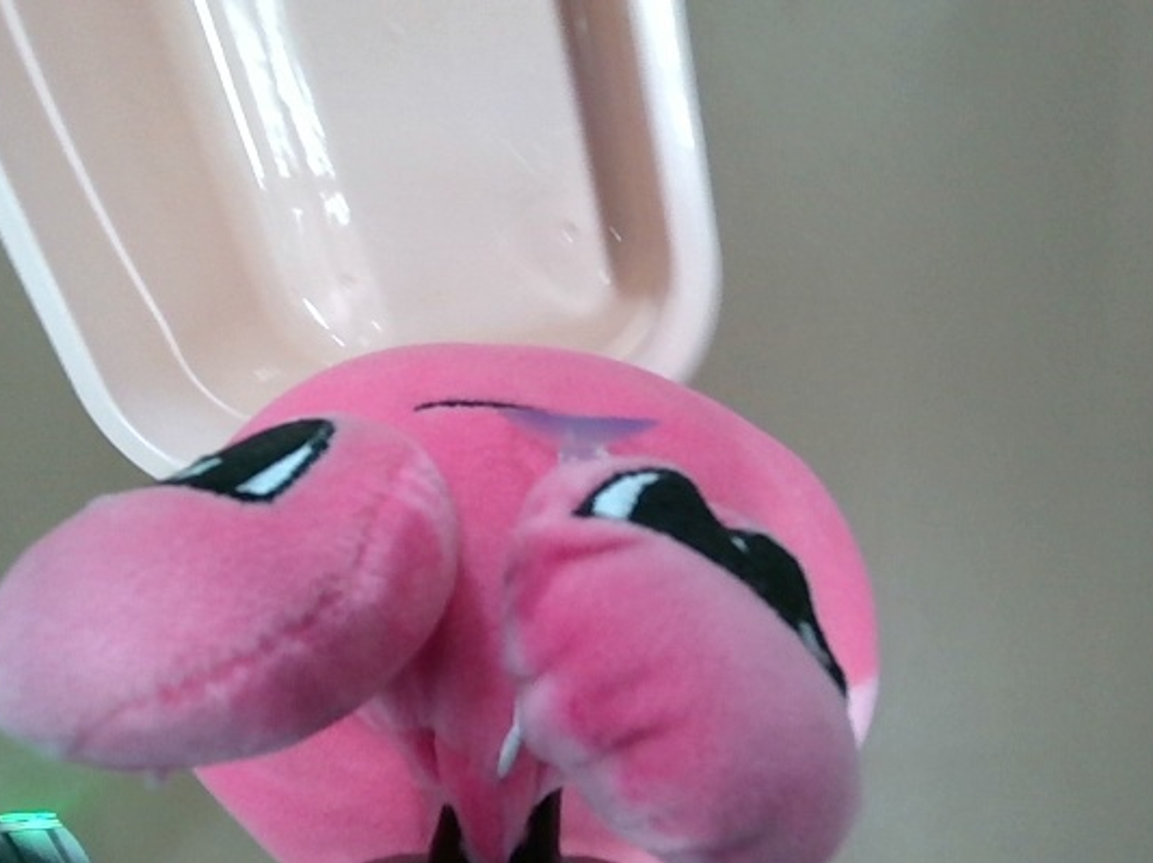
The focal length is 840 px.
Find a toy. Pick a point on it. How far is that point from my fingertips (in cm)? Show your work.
Where the fingertips would meet: pixel (510, 827), depth ~ 16.4 cm
Toy: pixel (476, 578), depth ~ 13.1 cm
Ahead = object depth - fingertip depth = 13.1 - 16.4 = -3.3 cm
Right of the fingertips ~ -0.3 cm
Down from the fingertips ~ -5.1 cm
Distance = sqrt(ahead**2 + right**2 + down**2) = sqrt((-3.3)**2 + (-0.3)**2 + (-5.1)**2) = 6.1 cm
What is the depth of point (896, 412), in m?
0.426
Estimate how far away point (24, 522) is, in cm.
49.8
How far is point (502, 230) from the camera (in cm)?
39.7
